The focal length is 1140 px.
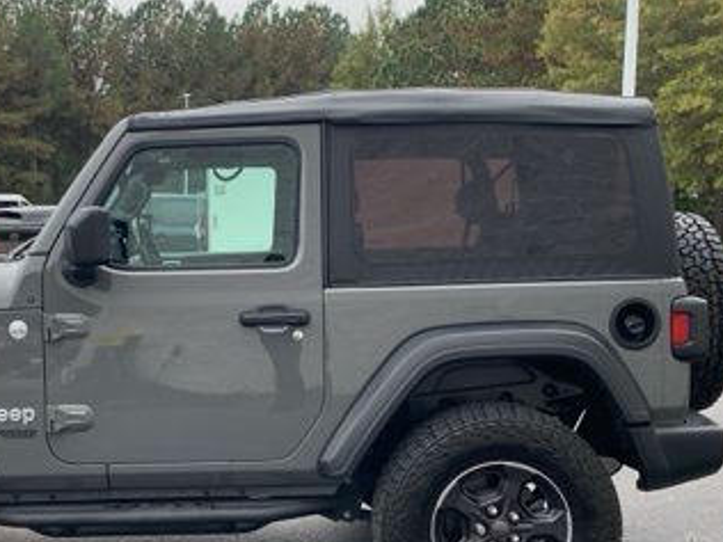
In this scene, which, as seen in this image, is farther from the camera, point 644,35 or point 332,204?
point 644,35

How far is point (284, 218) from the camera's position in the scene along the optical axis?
4.22m

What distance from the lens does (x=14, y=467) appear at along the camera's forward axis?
13.3 feet

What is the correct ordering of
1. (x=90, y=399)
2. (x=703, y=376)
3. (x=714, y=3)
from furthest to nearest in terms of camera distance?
(x=714, y=3) > (x=703, y=376) > (x=90, y=399)

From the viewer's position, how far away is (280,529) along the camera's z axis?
576 cm

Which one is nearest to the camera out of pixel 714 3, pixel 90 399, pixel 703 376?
pixel 90 399

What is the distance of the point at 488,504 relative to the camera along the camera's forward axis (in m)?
4.28

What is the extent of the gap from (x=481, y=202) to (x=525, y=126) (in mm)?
334

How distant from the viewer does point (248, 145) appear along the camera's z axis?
13.9 feet

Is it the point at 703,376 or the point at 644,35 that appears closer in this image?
the point at 703,376

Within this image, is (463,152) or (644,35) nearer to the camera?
(463,152)

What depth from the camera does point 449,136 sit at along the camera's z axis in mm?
4308

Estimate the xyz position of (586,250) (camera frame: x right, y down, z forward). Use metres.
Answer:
(0.84, -0.07, 4.38)

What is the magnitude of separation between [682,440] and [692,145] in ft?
81.6

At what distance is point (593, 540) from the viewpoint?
4237 millimetres

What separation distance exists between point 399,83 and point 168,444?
47.2 metres

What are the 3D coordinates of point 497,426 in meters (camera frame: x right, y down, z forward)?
(0.50, 0.57, 4.20)

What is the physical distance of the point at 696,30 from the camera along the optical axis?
91.9ft

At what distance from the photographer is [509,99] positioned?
437cm

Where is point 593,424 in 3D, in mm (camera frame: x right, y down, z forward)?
(955, 636, 4778)

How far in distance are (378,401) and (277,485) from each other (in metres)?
0.52

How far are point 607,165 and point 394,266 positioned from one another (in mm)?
906

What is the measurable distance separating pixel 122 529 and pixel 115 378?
555mm
